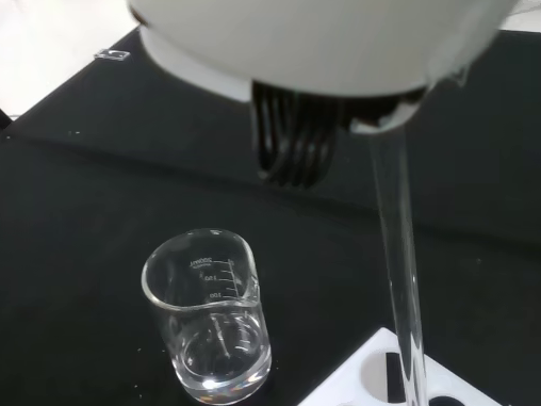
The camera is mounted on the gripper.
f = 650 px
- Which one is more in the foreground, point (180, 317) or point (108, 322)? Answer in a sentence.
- Comparing point (180, 317) with point (108, 322), the nearer to the camera is point (180, 317).
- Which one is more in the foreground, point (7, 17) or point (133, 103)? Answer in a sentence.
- Comparing point (7, 17) with point (133, 103), the nearer to the camera is point (133, 103).
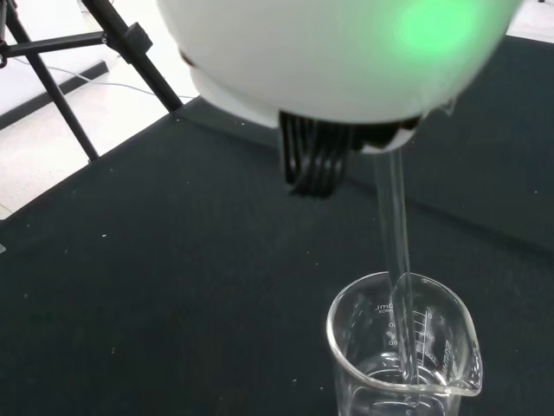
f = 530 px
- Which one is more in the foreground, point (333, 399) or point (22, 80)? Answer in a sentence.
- Comparing point (333, 399) with point (22, 80), the nearer to the camera is point (333, 399).
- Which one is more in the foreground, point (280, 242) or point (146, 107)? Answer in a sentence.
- Comparing point (280, 242) with point (146, 107), the nearer to the camera is point (280, 242).
